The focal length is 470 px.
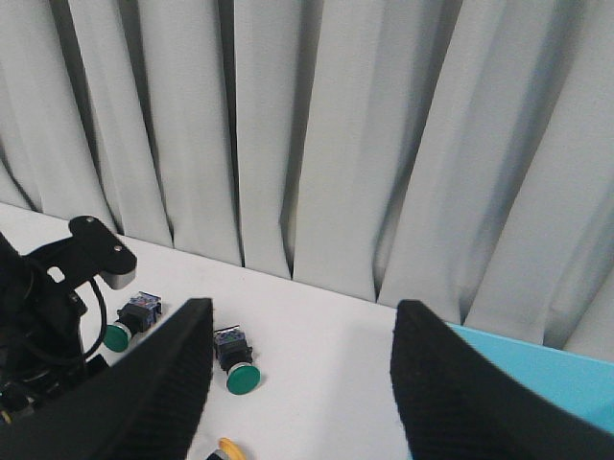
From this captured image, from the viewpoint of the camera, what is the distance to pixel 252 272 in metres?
0.716

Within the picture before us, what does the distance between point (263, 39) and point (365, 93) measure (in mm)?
119

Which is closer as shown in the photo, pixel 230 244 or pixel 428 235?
pixel 428 235

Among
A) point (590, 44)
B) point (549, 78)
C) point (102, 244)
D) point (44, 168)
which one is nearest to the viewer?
point (102, 244)

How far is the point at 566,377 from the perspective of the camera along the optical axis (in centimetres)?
49.0

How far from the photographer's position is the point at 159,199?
27.62 inches

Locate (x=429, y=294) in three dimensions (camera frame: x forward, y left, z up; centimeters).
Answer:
(62.8, -16.6, -10.0)

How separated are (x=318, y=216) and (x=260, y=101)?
163 millimetres

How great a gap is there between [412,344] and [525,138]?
0.453m

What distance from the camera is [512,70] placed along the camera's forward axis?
1.464ft

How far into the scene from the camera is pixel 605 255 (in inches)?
20.85

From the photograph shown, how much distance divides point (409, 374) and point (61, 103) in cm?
66.4

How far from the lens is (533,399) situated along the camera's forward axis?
0.242 feet

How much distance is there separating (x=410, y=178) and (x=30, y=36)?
494mm

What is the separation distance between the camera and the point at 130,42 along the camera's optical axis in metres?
0.571

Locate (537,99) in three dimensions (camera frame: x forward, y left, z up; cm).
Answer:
(46.6, -22.8, 11.7)

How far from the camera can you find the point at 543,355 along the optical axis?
0.484 metres

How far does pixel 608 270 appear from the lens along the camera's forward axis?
1.759 feet

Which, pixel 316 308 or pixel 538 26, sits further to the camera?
pixel 316 308

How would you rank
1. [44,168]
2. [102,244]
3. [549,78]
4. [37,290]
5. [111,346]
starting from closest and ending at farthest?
[37,290] < [102,244] < [549,78] < [111,346] < [44,168]

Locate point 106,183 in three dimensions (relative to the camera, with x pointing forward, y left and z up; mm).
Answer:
(728, 302, 54)

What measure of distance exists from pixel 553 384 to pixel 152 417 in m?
0.532

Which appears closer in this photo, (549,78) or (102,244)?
(102,244)
